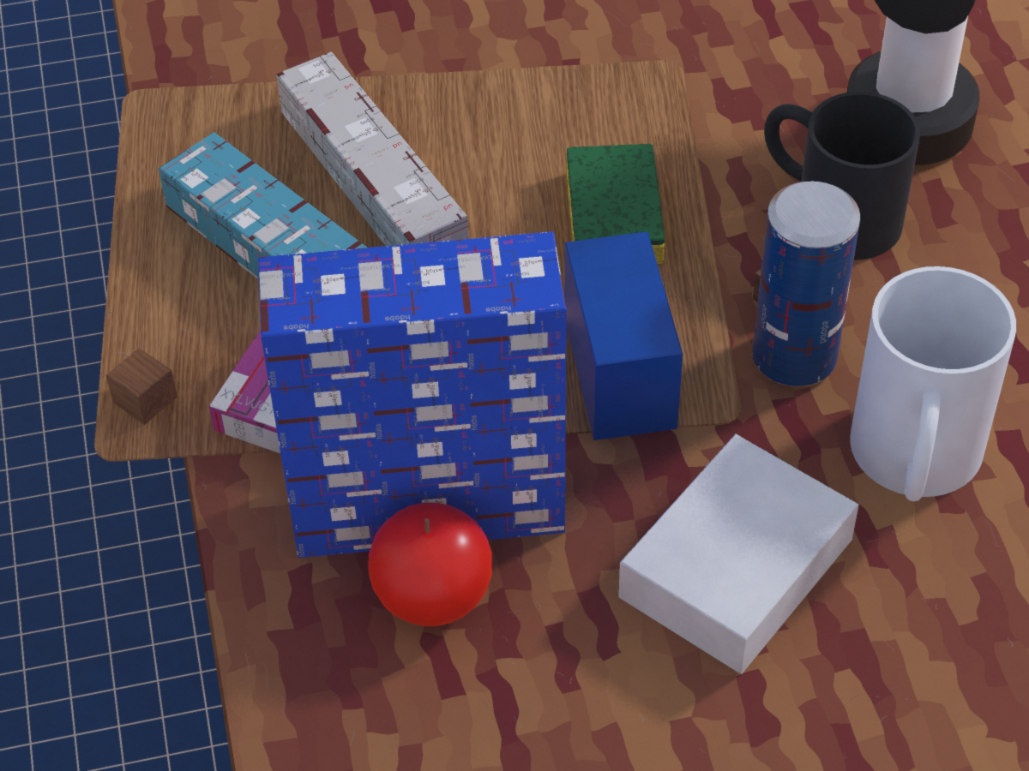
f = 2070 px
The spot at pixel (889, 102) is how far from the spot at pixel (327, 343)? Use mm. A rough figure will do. 455 mm
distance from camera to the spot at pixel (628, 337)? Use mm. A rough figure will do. 1216 mm
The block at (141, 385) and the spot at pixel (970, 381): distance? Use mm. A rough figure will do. 490 mm
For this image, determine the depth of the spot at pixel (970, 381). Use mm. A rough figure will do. 1150 mm
